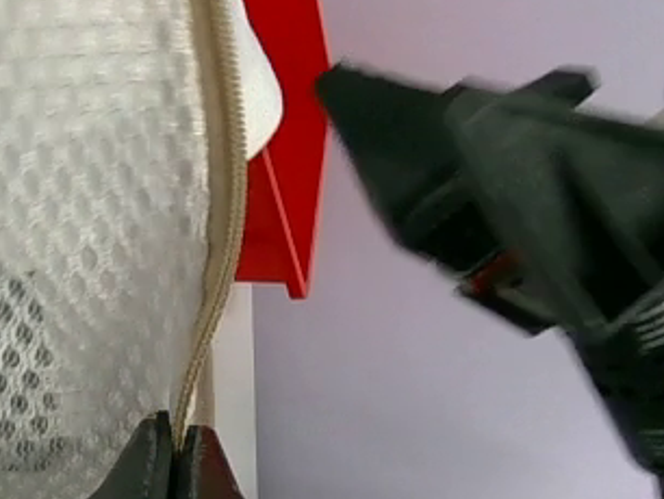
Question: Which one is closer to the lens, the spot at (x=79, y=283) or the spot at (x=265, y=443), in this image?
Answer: spot at (x=79, y=283)

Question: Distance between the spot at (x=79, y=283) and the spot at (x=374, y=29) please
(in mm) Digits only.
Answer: 775

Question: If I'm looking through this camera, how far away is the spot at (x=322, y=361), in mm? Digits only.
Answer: 876

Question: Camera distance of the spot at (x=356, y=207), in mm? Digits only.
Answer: 878

